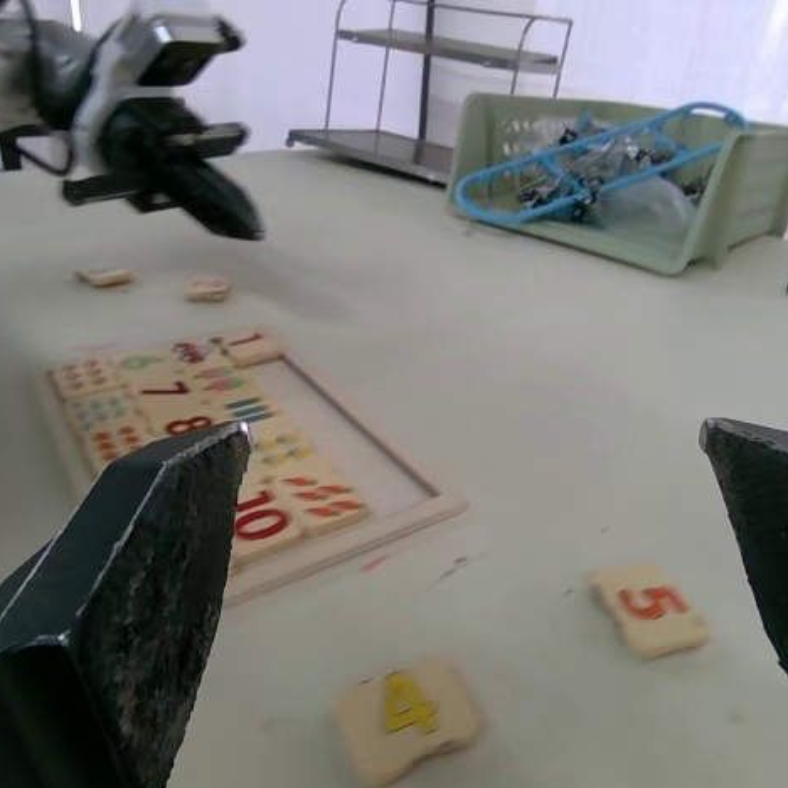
Q1. How much is the distance from the puzzle board at pixel [329, 489] to the tile at pixel [409, 714]? Use cm. Digits only.
A1. 10.4

Q2. The tile at pixel [409, 714] width? Use cm. Digits only.
A2. 2.4

Q3. Guess the length of the tile at pixel [409, 714]. Use cm. Digits only.
A3. 3.7

Q4. At what distance from the camera does the puzzle board appear? Use cm. Digits only.
A4. 26.5

Q5. Checking: how far is the tile at pixel [409, 714] from my camera right now? Use cm. Digits only.
A5. 17.9

